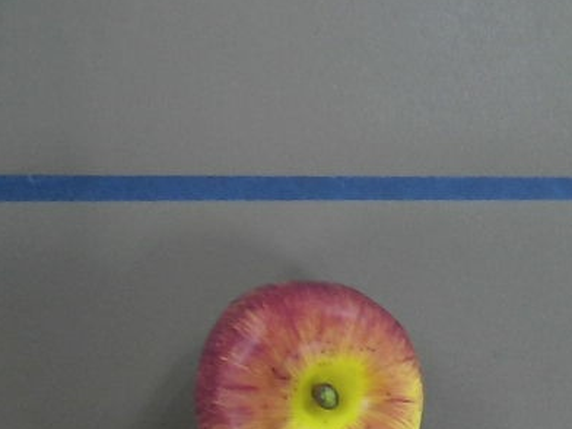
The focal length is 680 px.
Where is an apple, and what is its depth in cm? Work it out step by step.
Pixel: (302, 358)
Edge pixels: (196, 386), (415, 355)
Size in pixels = √((415 − 196)² + (386 − 355)²) = 221 px
True size ≈ 6.8 cm
Depth = focal length × true size ÷ size in pixels = 680 × 6.8 ÷ 221 = 20.9 cm
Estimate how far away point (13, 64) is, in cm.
24.7
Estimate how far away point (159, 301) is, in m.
0.247
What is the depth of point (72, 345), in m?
0.241
